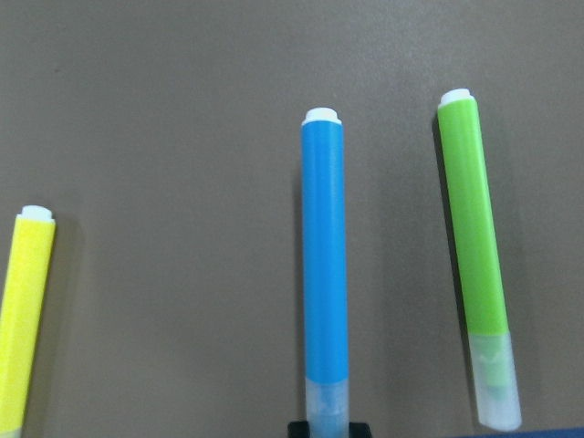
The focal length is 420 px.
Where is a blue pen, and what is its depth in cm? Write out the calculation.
Location: (323, 191)
Endpoints: (303, 273), (344, 272)
Apparent size = √((344 - 303)² + (273 - 272)²) = 41 px
Physical size ≈ 1.4 cm
Distance from the camera = focal length · physical size / apparent size = 420 · 1.4 / 41 = 14.3 cm
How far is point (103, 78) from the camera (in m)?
0.204
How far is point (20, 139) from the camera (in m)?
0.206
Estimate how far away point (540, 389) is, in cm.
17.0
